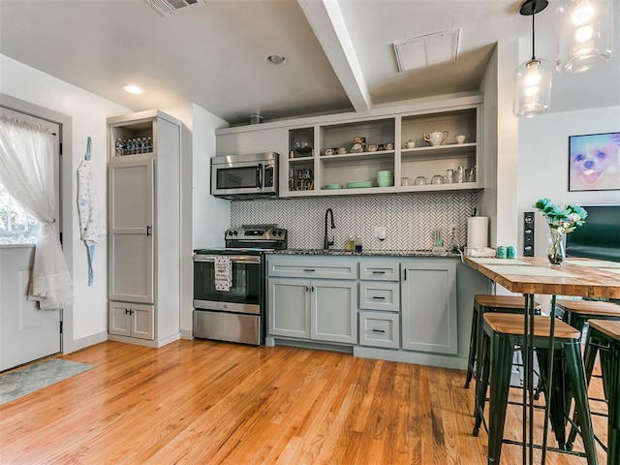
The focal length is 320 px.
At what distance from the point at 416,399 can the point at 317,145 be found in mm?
2386

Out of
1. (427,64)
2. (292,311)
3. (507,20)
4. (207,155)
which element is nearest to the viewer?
(507,20)

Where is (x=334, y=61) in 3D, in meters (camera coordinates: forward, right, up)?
(2.24, 0.17, 1.19)

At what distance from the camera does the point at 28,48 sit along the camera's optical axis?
240 cm

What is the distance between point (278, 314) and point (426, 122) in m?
2.40

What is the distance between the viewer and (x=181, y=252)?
3398mm

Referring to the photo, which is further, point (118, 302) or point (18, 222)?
point (118, 302)

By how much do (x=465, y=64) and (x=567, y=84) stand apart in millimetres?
1193

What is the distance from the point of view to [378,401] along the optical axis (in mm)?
2057

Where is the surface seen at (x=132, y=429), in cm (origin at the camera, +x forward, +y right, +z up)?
(176, -97, -108)

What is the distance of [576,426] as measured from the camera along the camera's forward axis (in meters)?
1.51

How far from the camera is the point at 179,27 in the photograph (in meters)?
2.14

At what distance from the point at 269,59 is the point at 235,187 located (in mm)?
1405

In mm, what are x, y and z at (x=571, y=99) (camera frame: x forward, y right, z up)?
(3281, 2668, 1361)

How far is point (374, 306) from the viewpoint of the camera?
2766mm

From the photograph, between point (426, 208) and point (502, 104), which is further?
point (426, 208)

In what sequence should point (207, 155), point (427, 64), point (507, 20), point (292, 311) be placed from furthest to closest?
point (207, 155) → point (292, 311) → point (427, 64) → point (507, 20)

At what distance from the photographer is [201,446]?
5.31ft

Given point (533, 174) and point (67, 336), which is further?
point (533, 174)

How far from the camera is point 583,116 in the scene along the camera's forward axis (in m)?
3.56

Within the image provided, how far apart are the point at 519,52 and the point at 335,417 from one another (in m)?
2.75

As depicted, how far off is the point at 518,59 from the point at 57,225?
3.95 m

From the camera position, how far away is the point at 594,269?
1459 millimetres
